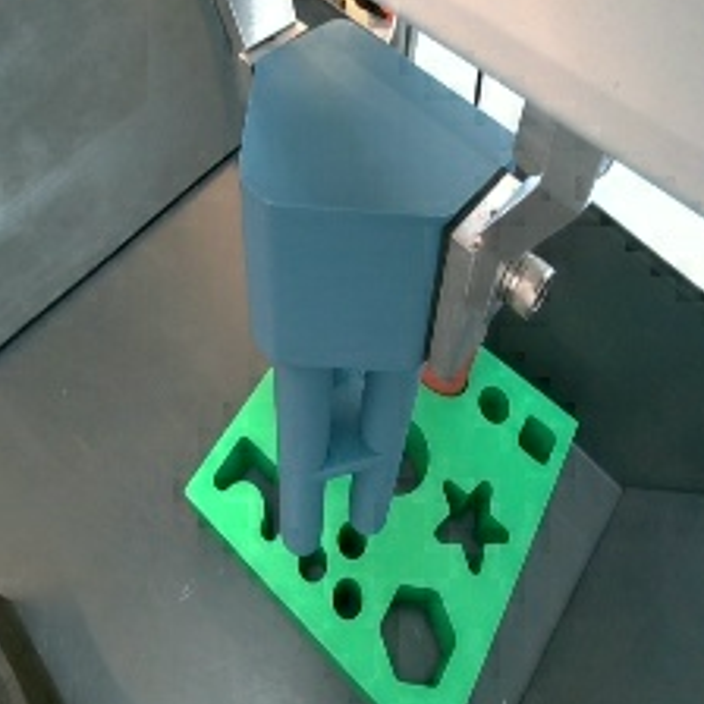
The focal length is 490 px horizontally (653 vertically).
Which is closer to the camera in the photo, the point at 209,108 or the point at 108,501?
the point at 108,501

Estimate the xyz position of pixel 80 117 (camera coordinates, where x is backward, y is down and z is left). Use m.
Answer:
(-0.494, -0.181, 0.280)

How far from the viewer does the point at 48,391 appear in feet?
1.489

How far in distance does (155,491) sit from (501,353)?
338mm

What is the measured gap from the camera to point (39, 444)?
433 millimetres

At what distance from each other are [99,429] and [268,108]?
1.296 ft

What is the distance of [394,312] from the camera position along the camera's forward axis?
0.124 metres

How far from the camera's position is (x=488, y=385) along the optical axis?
42.5 centimetres

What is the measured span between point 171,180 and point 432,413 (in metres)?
0.354

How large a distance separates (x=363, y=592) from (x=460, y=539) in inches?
4.13

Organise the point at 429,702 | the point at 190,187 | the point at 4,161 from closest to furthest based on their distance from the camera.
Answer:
1. the point at 429,702
2. the point at 4,161
3. the point at 190,187

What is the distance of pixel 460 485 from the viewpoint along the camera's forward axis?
0.388 metres

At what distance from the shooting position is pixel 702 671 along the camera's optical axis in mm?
317

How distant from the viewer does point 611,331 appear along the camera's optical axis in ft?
1.327

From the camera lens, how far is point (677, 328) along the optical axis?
36.6cm

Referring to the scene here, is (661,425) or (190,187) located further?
(190,187)

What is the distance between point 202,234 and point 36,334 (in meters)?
0.182

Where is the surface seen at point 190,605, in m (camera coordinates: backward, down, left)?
(-0.389, 0.153, 0.130)

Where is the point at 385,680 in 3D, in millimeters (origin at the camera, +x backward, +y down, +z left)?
(-331, 167, -22)

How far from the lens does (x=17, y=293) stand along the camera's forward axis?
468 millimetres

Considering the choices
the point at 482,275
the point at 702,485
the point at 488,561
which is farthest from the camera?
the point at 702,485

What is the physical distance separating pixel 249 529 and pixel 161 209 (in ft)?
1.031

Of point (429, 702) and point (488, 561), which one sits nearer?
point (429, 702)
